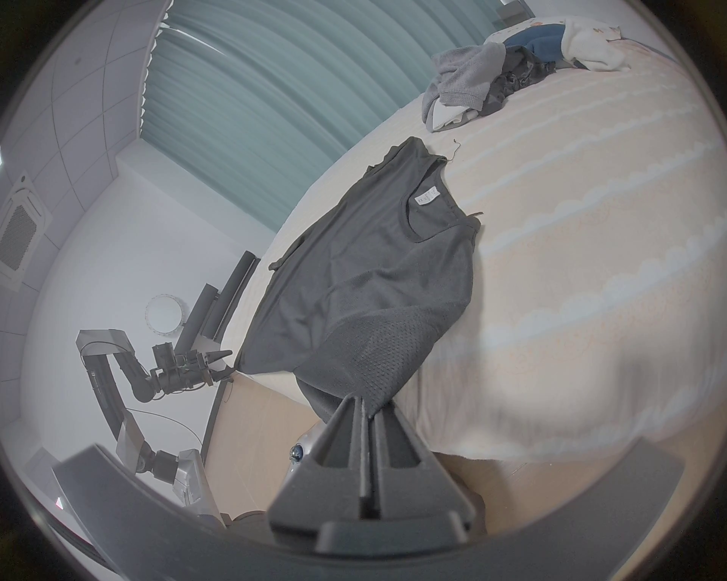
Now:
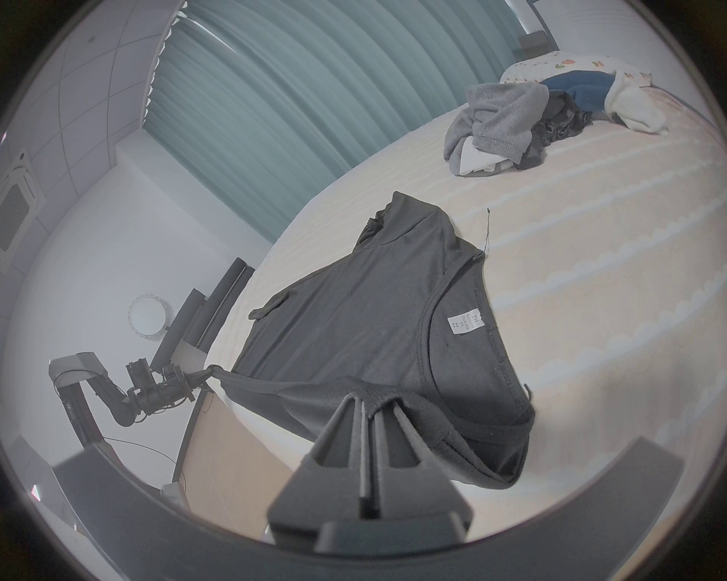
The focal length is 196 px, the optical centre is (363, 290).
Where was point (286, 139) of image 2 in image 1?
[282, 129]
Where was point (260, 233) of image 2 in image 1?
[265, 225]
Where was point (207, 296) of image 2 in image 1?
[220, 290]
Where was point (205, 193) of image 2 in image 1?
[208, 192]
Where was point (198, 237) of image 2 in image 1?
[206, 234]
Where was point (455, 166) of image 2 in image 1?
[430, 124]
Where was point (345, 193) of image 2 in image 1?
[341, 171]
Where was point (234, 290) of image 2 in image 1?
[245, 282]
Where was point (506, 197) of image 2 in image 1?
[470, 137]
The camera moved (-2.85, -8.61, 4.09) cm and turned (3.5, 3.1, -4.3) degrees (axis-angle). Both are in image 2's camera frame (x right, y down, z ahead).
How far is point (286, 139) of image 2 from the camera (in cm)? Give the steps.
Same point in image 1: (282, 129)
Lens distortion: too large to triangulate
Estimated depth ≈ 135.1 cm
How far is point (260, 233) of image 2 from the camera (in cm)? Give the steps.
Same point in image 1: (265, 225)
Lens distortion: too large to triangulate
Estimated depth ≈ 244.8 cm
